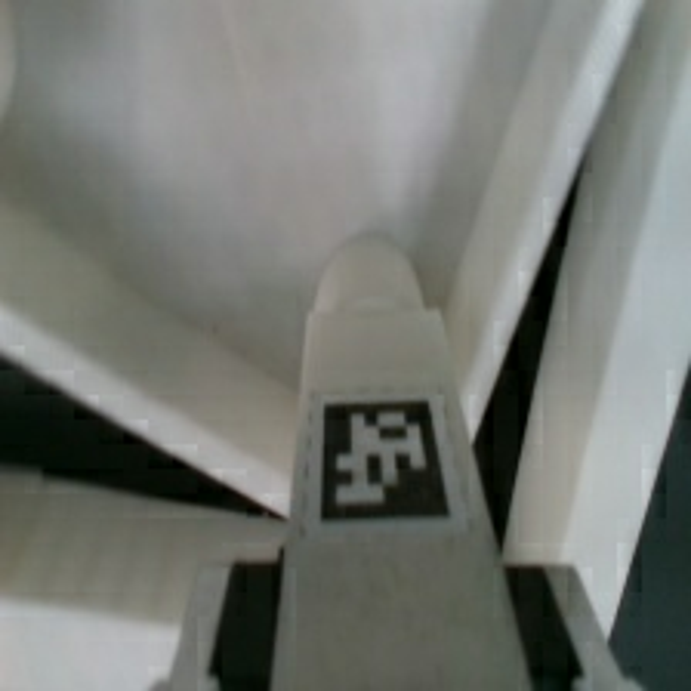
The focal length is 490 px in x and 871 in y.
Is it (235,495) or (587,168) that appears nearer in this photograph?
(587,168)

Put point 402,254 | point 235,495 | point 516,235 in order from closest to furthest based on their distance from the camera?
point 516,235 → point 402,254 → point 235,495

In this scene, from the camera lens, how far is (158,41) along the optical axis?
123 mm

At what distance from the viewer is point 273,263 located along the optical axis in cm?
13.7

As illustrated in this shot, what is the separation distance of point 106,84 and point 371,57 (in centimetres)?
6.8

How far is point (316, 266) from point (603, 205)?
7.6cm

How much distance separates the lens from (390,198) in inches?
5.27

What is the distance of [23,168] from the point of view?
0.129 m

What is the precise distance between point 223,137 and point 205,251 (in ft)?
0.063

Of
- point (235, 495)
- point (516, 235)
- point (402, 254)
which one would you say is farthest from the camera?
point (235, 495)

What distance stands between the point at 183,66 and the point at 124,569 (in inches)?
3.21

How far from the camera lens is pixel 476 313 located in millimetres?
126

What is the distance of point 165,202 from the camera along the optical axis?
13.2 cm

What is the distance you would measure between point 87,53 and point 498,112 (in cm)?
10.5

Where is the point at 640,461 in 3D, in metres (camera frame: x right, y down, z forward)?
(0.074, 0.017, 0.125)

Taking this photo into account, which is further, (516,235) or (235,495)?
(235,495)

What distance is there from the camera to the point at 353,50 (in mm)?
124

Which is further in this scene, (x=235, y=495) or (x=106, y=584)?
(x=235, y=495)

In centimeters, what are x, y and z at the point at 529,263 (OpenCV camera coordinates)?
(4.1, -1.0, 11.3)

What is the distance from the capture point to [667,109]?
106 mm

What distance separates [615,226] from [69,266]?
141 millimetres

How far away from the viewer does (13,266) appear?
12.3cm

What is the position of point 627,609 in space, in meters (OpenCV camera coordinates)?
(0.100, 0.054, 0.176)
